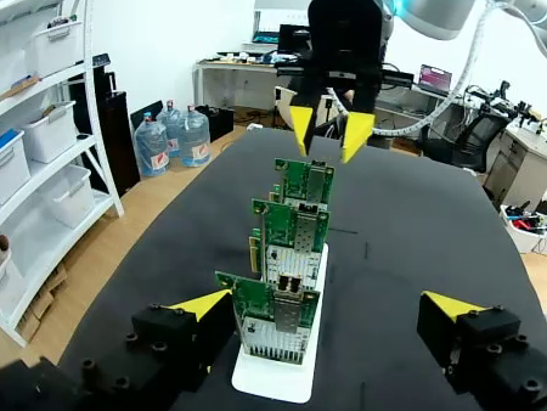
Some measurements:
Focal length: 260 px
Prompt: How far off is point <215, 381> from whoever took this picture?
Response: About 0.216 meters.

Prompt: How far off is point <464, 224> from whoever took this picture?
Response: About 0.406 meters.

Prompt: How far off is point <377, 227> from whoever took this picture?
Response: About 0.405 meters.

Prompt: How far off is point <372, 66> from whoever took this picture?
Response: About 0.203 meters.

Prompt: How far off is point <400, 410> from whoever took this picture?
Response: About 0.177 meters.

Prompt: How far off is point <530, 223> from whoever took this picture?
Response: About 1.157 meters.

